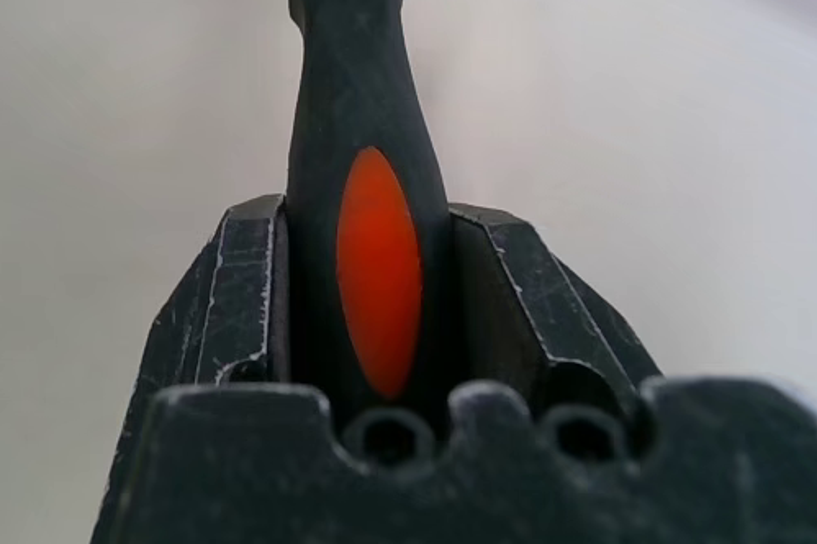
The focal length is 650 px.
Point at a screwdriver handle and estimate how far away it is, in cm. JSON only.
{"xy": [375, 331], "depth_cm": 7.6}
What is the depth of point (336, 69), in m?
0.095
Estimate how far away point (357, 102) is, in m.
0.091
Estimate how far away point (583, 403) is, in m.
0.062
